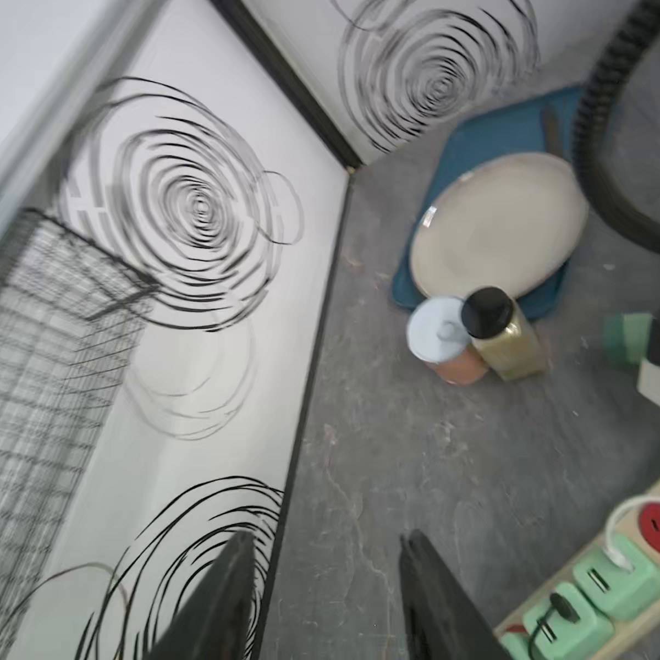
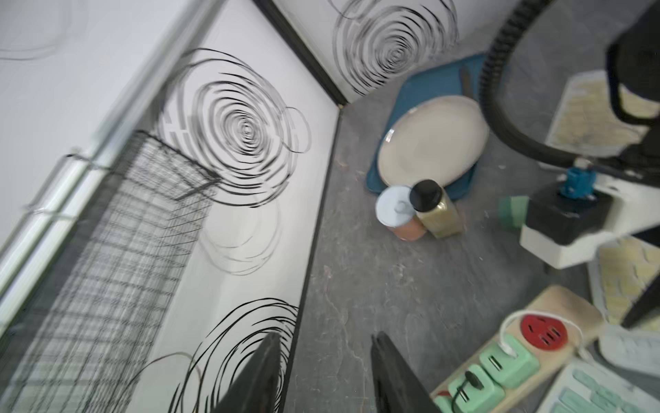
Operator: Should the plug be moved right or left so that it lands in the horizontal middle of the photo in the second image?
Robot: left
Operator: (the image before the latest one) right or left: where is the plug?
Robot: right
